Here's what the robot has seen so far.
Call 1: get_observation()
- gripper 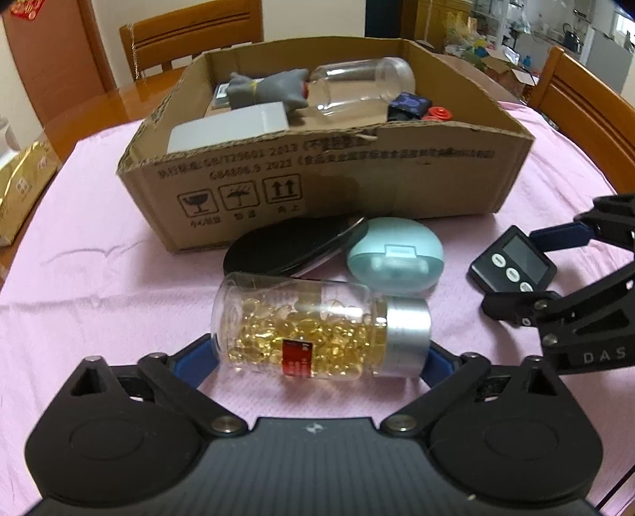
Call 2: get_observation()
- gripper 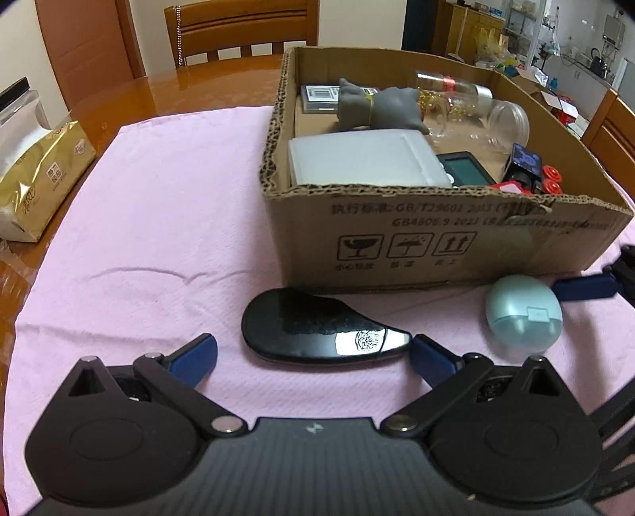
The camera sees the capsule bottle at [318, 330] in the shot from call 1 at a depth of 11.3 cm.
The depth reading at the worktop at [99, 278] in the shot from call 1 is 17.7 cm.
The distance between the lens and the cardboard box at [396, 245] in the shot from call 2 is 13.1 cm.
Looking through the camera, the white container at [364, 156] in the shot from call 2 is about 14.8 cm away.
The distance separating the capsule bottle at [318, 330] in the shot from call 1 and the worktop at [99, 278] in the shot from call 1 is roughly 17.3 cm.
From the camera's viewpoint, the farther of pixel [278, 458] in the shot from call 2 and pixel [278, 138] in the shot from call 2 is pixel [278, 138] in the shot from call 2.
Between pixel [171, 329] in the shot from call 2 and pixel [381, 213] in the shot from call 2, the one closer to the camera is pixel [381, 213] in the shot from call 2.
